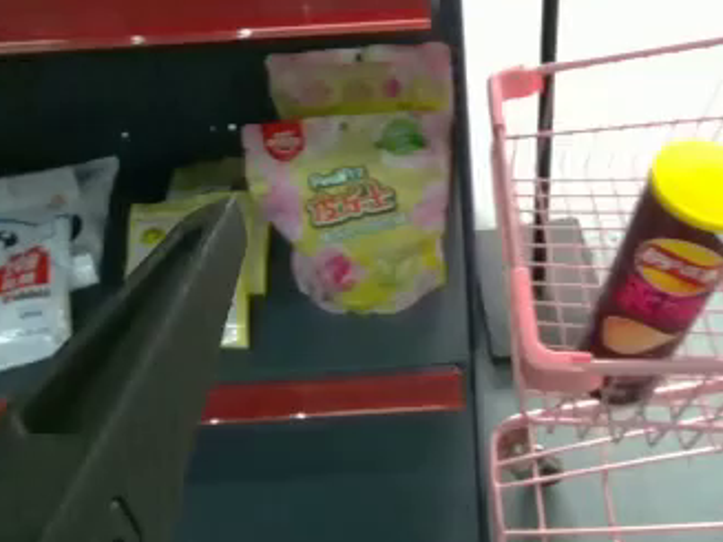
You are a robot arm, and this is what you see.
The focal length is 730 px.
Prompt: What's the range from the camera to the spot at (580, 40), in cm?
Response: It's 181.8 cm away.

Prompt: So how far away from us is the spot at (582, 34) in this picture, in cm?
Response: The depth is 182.8 cm.

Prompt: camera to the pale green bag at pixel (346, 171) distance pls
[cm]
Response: Depth: 63.1 cm.

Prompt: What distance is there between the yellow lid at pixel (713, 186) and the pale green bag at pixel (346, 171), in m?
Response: Straight line: 0.330 m.

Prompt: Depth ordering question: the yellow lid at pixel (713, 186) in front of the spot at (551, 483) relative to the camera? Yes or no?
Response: yes

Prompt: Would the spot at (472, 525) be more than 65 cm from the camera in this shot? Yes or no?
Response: yes

